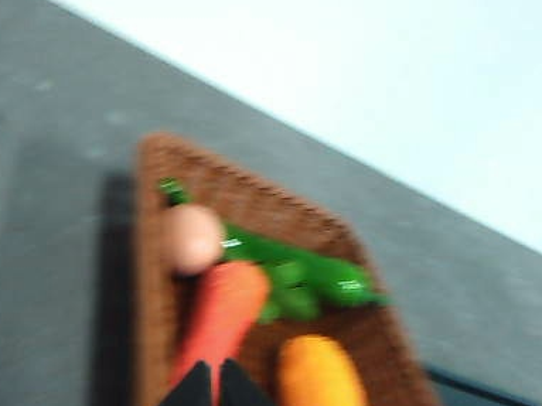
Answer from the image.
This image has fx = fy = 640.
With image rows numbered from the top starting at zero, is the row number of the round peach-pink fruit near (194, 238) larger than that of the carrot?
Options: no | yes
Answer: no
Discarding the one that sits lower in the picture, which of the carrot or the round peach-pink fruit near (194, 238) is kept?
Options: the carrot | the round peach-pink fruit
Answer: the round peach-pink fruit
